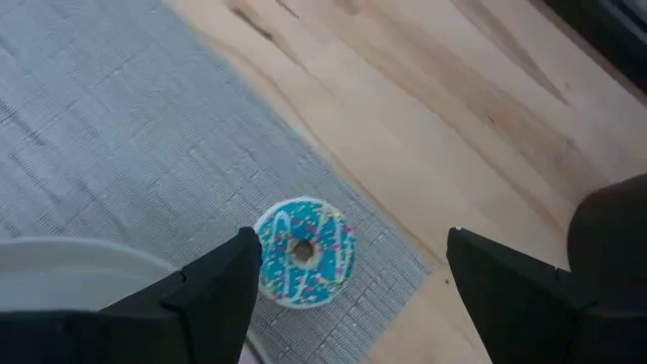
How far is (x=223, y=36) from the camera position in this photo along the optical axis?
0.17 metres

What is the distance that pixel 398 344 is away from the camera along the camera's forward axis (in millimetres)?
161

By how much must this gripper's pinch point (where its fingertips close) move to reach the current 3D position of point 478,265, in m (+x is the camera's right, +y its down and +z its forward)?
(0.031, 0.004, -0.021)

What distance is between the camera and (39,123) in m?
0.15

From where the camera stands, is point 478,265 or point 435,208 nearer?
point 478,265

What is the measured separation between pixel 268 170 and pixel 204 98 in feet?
0.16

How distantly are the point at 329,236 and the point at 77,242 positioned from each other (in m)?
0.11

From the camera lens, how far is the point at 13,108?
15.2cm

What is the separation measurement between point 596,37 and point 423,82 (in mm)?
122

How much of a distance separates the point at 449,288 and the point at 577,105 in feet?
0.46

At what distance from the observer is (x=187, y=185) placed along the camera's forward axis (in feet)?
0.52

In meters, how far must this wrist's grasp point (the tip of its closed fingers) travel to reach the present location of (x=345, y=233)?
0.04

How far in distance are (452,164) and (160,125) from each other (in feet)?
0.51

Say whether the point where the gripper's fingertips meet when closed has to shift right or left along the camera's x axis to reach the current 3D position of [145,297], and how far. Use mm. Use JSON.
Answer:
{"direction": "left", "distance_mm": 45}

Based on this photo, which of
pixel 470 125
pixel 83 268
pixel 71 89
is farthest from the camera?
pixel 470 125

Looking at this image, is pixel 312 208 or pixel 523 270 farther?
pixel 312 208

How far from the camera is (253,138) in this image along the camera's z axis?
167 mm

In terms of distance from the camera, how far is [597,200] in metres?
0.18

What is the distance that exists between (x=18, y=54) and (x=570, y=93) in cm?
30.3

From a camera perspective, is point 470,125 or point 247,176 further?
point 470,125

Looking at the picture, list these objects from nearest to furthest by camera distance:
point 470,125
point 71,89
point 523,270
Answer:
point 523,270, point 71,89, point 470,125

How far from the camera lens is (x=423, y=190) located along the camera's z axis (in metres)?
0.18

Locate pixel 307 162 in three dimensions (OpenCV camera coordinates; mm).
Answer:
(-9, -11, 169)

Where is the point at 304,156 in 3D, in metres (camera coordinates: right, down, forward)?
(-0.010, -0.014, 0.169)

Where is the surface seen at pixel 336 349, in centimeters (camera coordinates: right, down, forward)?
(0.5, 7.9, 15.6)

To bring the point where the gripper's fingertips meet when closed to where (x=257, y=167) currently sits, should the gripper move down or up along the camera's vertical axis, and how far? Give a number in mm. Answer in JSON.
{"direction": "up", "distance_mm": 27}

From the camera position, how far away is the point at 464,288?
0.10 meters
